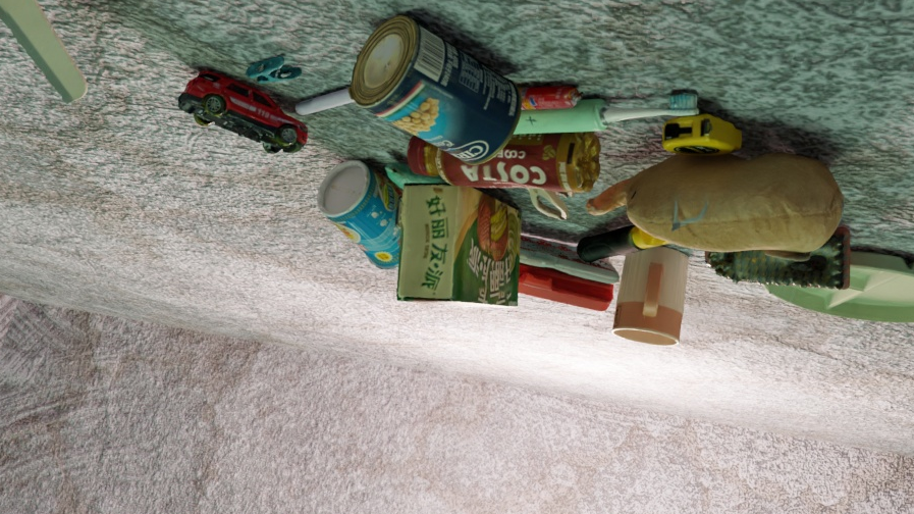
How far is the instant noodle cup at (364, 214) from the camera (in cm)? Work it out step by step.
Opposite edges: (321, 183), (399, 260)
Actual size across the view ≈ 12.3 cm
Apparent size = sqrt((399 - 321)^2 + (260 - 183)^2) = 110 px
Focal length ≈ 930 px
Distance from the camera = focal length * actual size / apparent size = 930 * 12.3 / 110 = 104.0 cm
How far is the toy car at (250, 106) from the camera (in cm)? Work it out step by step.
Opposite edges: (185, 87), (308, 136)
Actual size across the view ≈ 12.4 cm
Apparent size = sqrt((308 - 185)^2 + (136 - 87)^2) = 132 px
Distance from the camera = focal length * actual size / apparent size = 930 * 12.4 / 132 = 87.4 cm
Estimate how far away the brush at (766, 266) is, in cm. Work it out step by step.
Opposite edges: (706, 261), (849, 234)
Actual size across the view ≈ 15.0 cm
Apparent size = sqrt((849 - 706)^2 + (261 - 234)^2) = 146 px
Distance from the camera = focal length * actual size / apparent size = 930 * 15.0 / 146 = 95.5 cm
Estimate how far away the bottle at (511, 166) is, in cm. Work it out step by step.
Opposite edges: (407, 163), (599, 163)
Actual size across the view ≈ 17.3 cm
Apparent size = 599 - 407 = 192 px
Distance from the camera = focal length * actual size / apparent size = 930 * 17.3 / 192 = 83.8 cm
